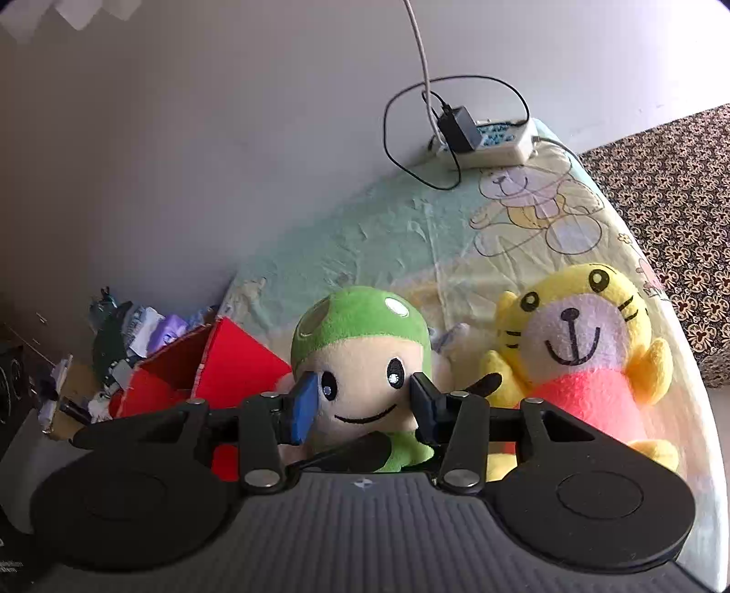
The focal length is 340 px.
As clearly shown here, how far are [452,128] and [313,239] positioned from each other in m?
0.351

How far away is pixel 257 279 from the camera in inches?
28.15

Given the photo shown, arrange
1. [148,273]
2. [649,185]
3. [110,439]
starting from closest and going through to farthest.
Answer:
[110,439], [649,185], [148,273]

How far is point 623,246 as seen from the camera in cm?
26.1

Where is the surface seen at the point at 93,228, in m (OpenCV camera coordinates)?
(-0.813, -0.202, 0.752)

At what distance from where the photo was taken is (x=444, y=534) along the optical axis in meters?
0.042

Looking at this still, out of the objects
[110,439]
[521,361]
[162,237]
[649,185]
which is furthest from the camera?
[162,237]

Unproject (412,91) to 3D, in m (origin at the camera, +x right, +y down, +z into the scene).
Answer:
(0.078, -0.354, 0.506)

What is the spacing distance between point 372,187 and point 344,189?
57 millimetres

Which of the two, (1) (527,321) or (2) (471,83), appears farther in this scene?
(2) (471,83)

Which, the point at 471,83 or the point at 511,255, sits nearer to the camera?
the point at 511,255

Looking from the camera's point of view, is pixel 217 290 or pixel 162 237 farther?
pixel 217 290

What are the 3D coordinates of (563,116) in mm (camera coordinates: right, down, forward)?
(367, -337, 493)

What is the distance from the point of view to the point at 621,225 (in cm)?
28.1

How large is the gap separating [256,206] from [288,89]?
0.275m

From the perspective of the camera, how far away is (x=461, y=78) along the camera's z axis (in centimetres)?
47.8

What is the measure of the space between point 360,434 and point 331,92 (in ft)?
1.877

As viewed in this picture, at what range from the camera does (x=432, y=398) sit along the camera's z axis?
104 millimetres

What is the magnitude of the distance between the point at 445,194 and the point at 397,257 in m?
0.131

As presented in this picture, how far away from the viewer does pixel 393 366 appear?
0.133 meters

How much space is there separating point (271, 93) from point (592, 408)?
638mm

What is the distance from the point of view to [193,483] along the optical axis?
4.9 cm

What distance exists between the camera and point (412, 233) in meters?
0.481
